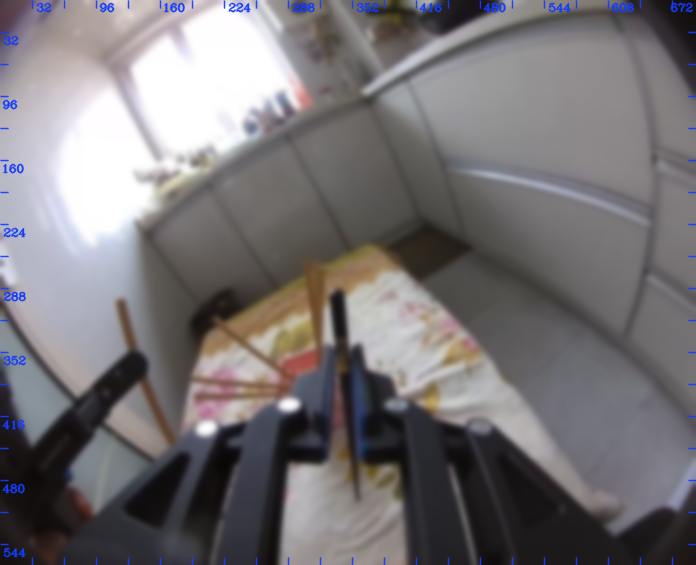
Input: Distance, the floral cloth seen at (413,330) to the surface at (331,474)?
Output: ~26.4 centimetres
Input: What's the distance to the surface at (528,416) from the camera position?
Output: Approximately 23.0 centimetres.
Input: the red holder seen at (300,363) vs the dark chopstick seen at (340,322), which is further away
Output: Probably the red holder.
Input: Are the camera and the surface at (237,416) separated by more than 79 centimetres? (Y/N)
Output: N
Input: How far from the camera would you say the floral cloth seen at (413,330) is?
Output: About 43.9 centimetres.
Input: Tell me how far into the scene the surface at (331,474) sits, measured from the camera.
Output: I'd estimate 29.3 centimetres.
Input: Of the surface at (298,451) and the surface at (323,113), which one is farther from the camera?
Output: The more distant is the surface at (323,113).
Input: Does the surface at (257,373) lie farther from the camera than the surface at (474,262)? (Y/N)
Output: N
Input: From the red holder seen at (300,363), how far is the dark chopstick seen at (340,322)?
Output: ~28.1 centimetres
